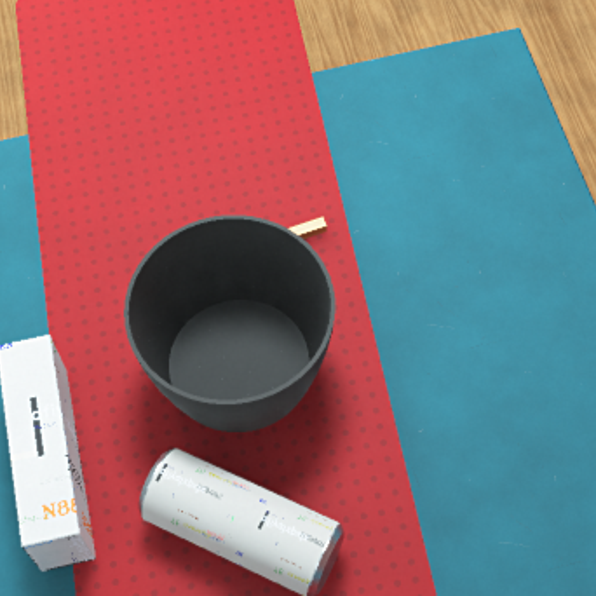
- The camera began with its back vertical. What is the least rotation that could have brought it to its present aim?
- 63 deg
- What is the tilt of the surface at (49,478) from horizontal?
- 0 deg
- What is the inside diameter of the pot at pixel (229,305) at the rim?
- 14 centimeters
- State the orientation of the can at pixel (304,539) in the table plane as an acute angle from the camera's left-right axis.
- 26 deg
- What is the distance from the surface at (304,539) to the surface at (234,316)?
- 20 centimeters
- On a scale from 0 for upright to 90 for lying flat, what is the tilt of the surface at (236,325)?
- 90 deg
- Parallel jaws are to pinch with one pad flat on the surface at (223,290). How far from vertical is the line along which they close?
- 76 deg
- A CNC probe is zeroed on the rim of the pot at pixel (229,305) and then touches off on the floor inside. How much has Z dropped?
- 9 centimeters
